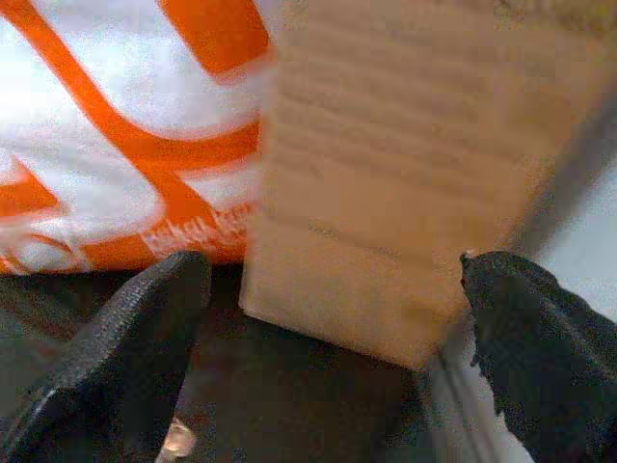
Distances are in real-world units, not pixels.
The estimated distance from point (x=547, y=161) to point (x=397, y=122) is 85 mm.
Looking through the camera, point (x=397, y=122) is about 221 mm away.
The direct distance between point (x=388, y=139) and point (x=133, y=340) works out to 194 mm.
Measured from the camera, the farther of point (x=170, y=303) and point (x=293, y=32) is point (x=293, y=32).
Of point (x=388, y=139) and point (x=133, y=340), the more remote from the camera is point (x=388, y=139).
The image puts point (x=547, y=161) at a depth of 214 mm.
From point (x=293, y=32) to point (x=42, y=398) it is 203 mm.
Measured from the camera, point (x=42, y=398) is 53 mm away.
